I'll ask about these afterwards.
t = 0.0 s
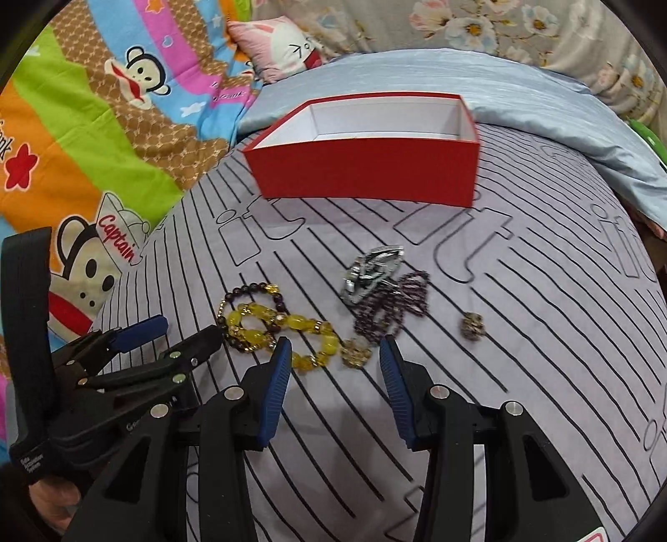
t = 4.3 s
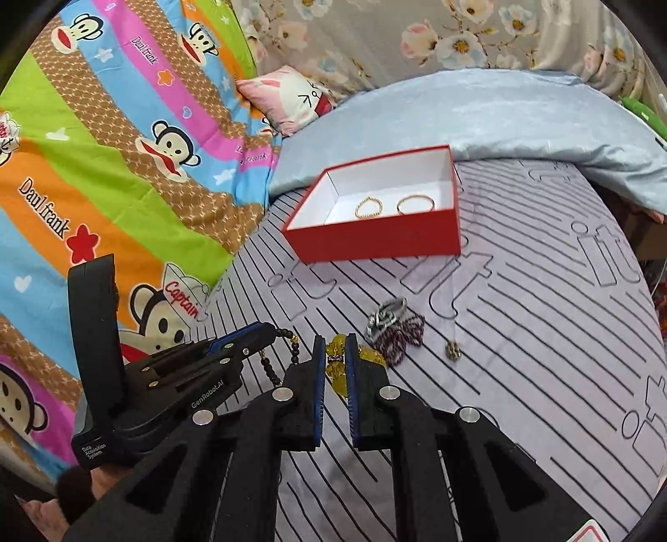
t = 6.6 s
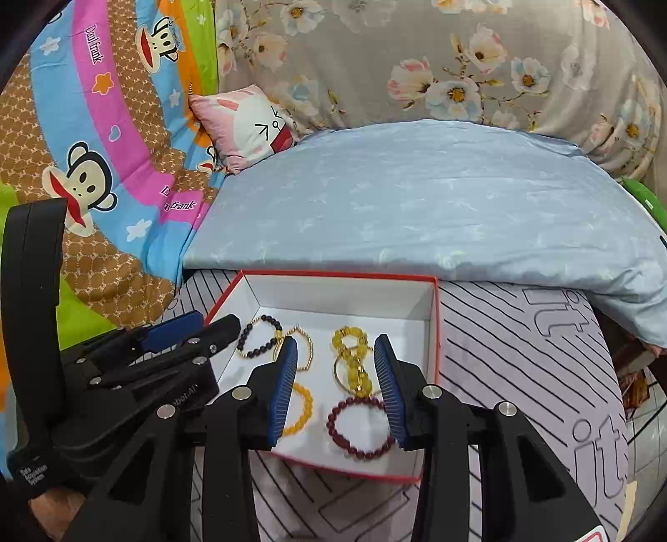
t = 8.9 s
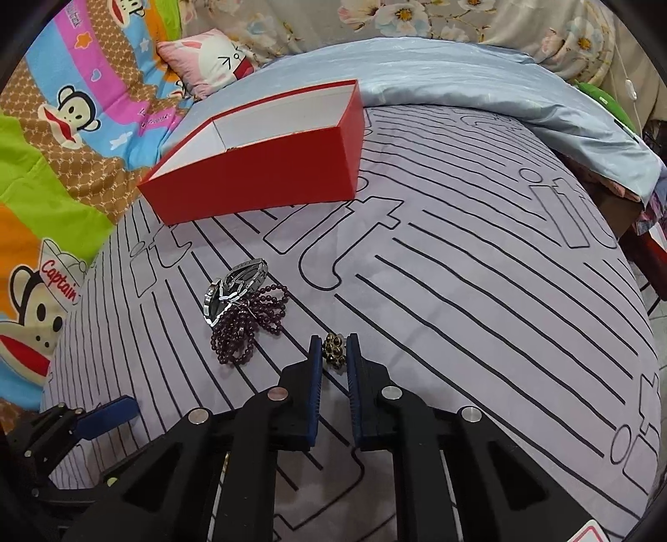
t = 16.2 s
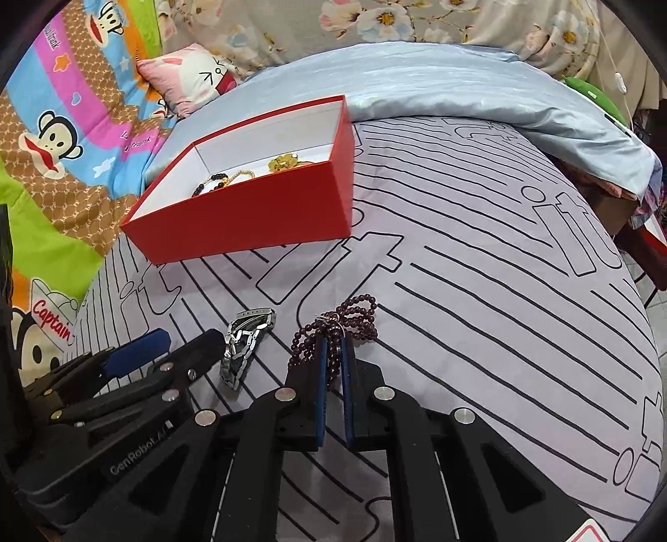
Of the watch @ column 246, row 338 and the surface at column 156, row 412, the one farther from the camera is the watch @ column 246, row 338.
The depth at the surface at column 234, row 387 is 0.143 metres.
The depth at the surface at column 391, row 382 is 0.128 metres.
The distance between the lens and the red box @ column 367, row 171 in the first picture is 0.213 metres.
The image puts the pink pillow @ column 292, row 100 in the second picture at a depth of 0.866 metres.
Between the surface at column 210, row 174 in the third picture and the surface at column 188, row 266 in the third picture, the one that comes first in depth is the surface at column 188, row 266 in the third picture.
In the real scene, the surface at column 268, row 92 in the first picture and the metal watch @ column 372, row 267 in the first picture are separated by 0.717 metres, point to point.
